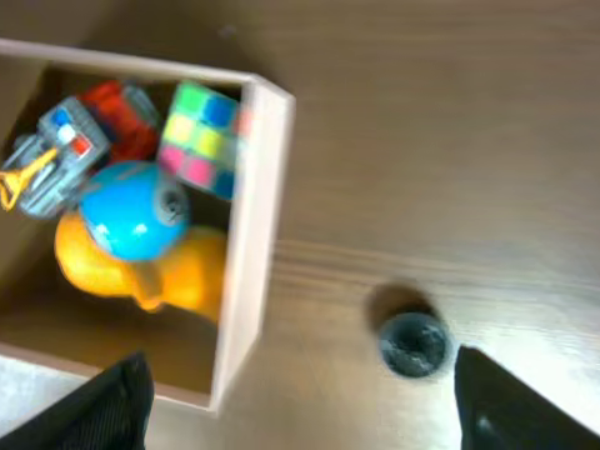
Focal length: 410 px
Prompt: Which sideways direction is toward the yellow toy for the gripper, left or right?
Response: Left.

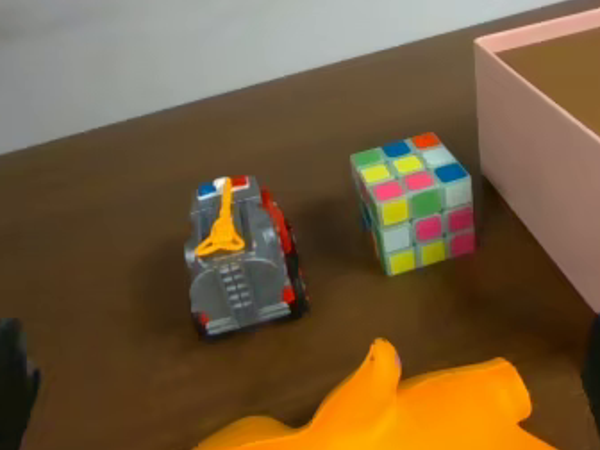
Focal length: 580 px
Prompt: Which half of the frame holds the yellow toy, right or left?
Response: Right.

